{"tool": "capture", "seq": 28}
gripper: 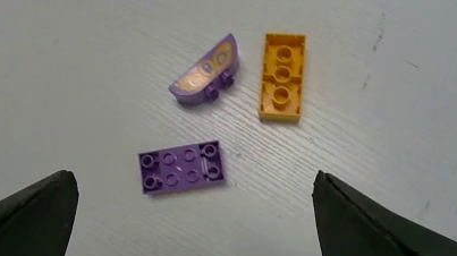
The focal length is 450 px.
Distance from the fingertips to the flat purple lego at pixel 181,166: 18.8 cm.
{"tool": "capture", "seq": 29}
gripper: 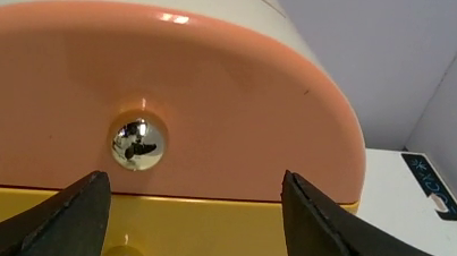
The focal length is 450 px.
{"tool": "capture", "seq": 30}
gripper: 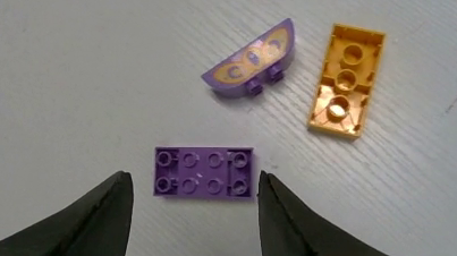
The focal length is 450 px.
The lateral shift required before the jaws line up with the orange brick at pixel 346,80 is 8.7 cm to the right.
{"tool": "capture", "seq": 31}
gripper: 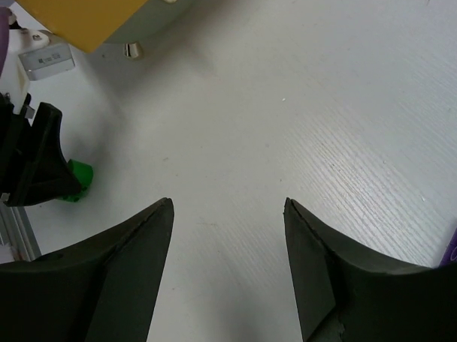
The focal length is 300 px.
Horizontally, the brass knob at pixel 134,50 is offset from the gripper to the left.
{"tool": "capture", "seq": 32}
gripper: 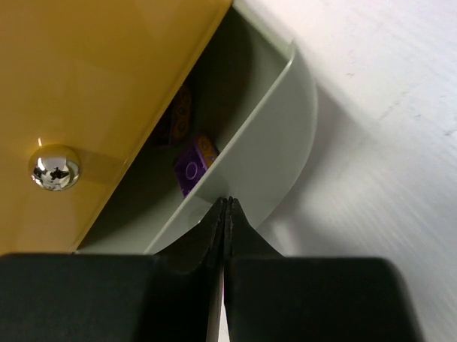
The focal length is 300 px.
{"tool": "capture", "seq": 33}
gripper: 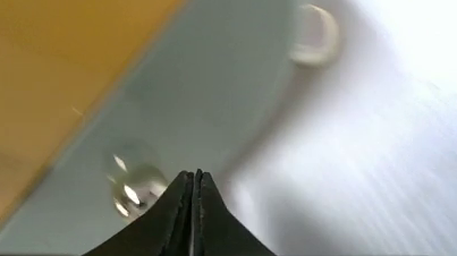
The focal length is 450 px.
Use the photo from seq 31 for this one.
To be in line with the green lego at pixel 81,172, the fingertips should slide 19.0 cm to the left.
